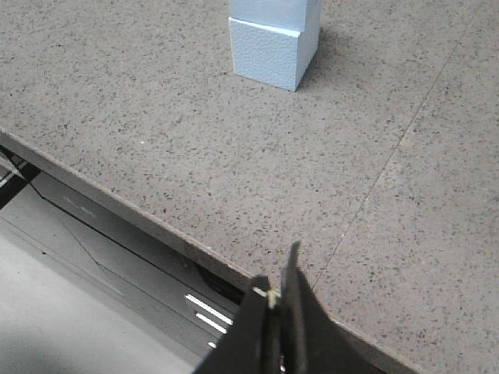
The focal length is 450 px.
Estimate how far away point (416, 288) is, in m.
0.30
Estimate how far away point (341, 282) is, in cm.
30.4
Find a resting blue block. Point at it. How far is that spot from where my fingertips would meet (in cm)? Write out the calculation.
Where the fingertips would meet: pixel (282, 309), depth ≈ 11.7 cm
Resting blue block: pixel (274, 21), depth ≈ 35.0 cm
Ahead = object depth − fingertip depth = 35.0 − 11.7 = 23.3 cm
Right of the fingertips ≈ 0.0 cm
Down from the fingertips ≈ -15.9 cm
Straight-line distance = √(ahead² + right² + down²) = √(23.3² + 0.0² + (-15.9)²) = 28.2 cm
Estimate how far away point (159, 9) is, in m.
0.46
